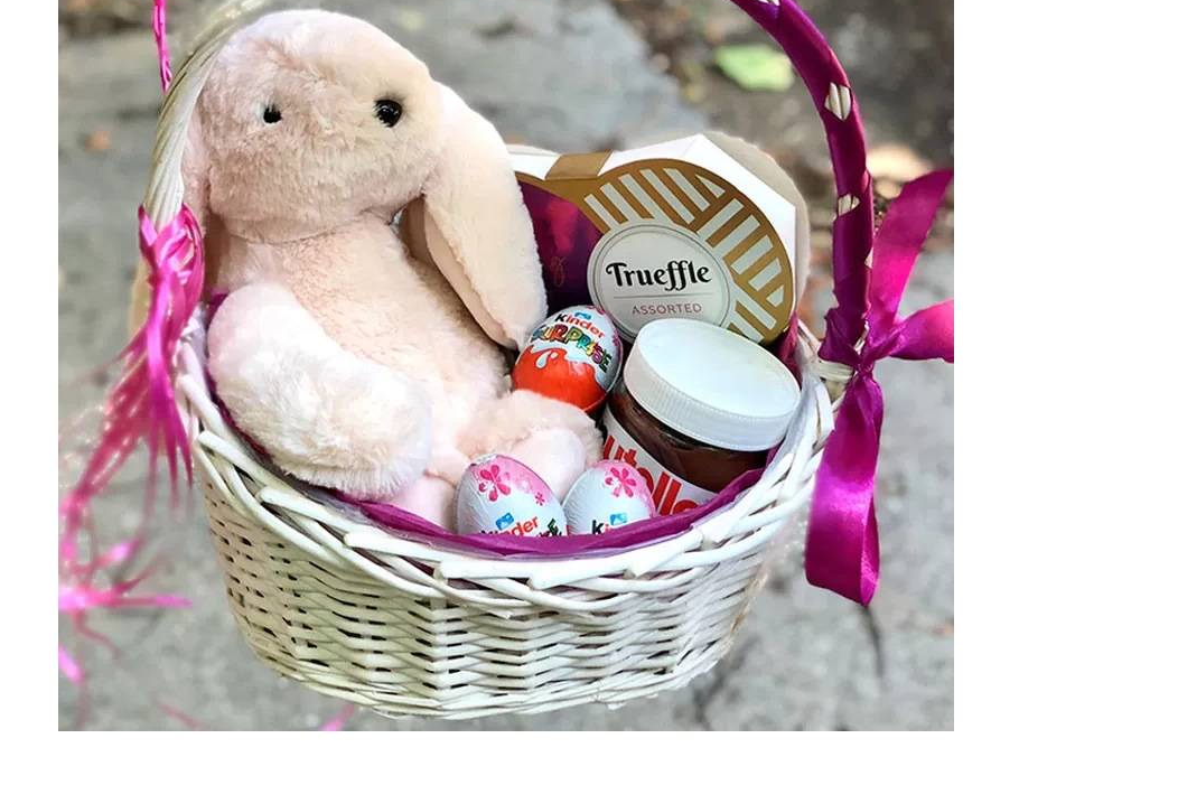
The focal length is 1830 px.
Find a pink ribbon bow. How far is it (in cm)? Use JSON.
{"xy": [865, 400], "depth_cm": 77.5}
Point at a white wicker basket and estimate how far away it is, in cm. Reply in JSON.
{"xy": [435, 590], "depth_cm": 69.8}
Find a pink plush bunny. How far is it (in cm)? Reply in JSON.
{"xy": [357, 282], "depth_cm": 81.0}
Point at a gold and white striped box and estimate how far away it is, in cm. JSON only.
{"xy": [686, 231], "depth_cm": 83.1}
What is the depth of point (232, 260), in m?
0.813
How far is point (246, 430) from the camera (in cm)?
73.0
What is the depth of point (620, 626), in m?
0.731
